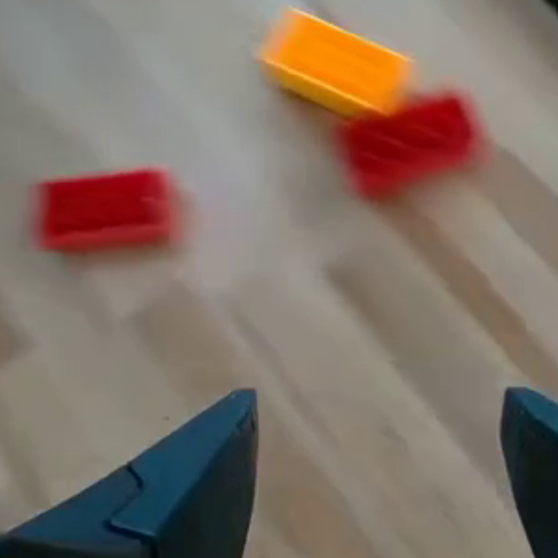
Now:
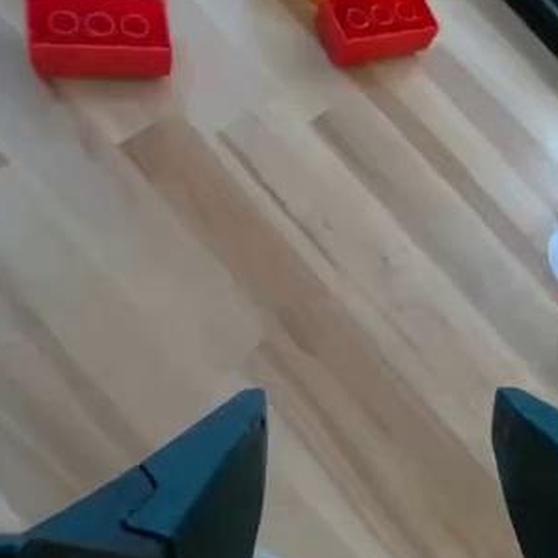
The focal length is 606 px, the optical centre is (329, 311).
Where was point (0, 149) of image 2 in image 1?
[29, 332]
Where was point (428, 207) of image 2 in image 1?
[456, 368]
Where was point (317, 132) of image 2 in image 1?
[327, 283]
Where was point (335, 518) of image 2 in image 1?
out of view
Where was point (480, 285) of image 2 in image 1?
hidden
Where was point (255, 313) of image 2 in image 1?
hidden
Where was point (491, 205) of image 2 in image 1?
[546, 361]
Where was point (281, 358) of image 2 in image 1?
[261, 548]
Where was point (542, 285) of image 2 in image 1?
out of view
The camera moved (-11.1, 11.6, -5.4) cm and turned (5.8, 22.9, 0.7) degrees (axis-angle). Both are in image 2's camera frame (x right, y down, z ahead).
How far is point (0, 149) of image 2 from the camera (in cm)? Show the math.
Same point in image 1: (29, 332)
Lens distortion: small
Corrected for the turn = (29, 332) rotated by (-5.8, -22.9, -0.7) degrees = (-380, 421)
Disparity in x = -380 - 0 = -380 px
Pixels from centre = -380 - 329 = -709 px
Depth = (focal length * move right - pixels from centre * move ahead) / disparity = (606 * (-11.1) - (-709) * (-5.4)) / (-380) = (-6726.6 - 3828.6) / (-380) = -10555.2 / (-380) = 27.8 cm
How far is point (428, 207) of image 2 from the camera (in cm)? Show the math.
Same point in image 1: (456, 368)
Lens distortion: small
Corrected for the turn = (456, 368) rotated by (-5.8, -22.9, -0.7) degrees = (211, 431)
Disparity in y = 431 - 207 = 224 px
Pixels from centre = 431 - 311 = 120 px
Depth = (focal length * move down - pixels from centre * move ahead) / disparity = (606 * 11.6 - 120 * (-5.4)) / 224 = (7029.6 - (-648)) / 224 = 7677.6 / 224 = 34.3 cm
